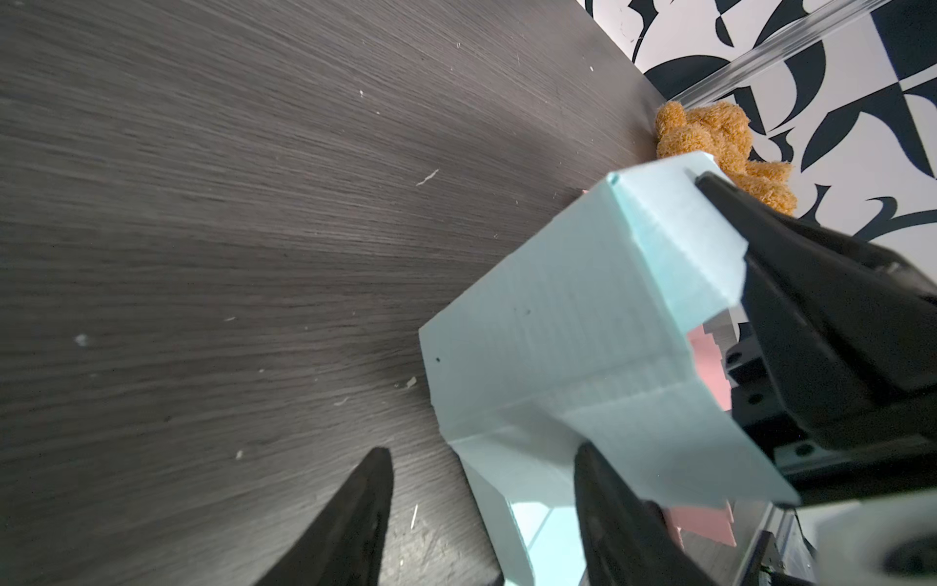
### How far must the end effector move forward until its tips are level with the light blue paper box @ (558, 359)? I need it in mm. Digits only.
13

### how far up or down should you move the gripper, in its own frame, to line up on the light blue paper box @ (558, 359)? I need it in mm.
up 27

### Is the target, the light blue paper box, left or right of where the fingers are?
right

